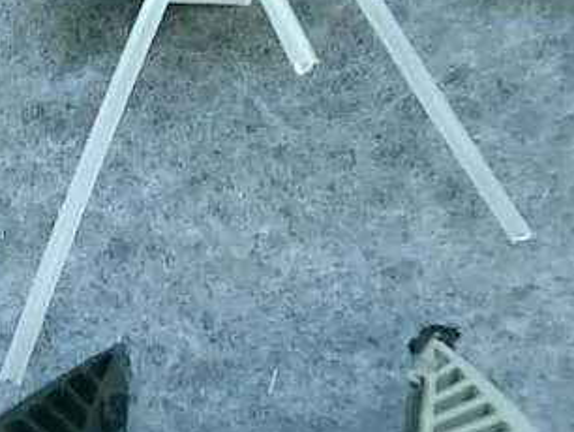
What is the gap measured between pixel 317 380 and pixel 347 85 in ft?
0.150

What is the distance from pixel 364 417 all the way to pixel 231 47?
61 mm

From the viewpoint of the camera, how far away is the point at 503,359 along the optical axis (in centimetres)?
12.9

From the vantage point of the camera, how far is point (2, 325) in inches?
5.38

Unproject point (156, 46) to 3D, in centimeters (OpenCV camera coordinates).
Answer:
(-2.1, -2.8, 13.8)

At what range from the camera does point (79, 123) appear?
5.44 inches

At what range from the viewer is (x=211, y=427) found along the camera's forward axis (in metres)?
0.132

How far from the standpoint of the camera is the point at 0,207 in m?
0.138

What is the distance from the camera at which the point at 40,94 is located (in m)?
0.139

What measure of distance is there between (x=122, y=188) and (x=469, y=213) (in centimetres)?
5.4

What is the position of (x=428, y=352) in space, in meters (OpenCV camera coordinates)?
(0.020, 0.020, 0.125)

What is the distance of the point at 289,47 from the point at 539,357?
59 millimetres

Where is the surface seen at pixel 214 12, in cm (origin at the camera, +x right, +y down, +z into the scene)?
(-1.2, -3.3, 13.8)

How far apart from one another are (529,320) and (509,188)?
1.9 centimetres

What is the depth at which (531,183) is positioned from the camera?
0.131m

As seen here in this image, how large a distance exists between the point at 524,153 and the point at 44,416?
0.079m

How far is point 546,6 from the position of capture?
0.437 ft

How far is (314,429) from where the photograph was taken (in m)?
0.131
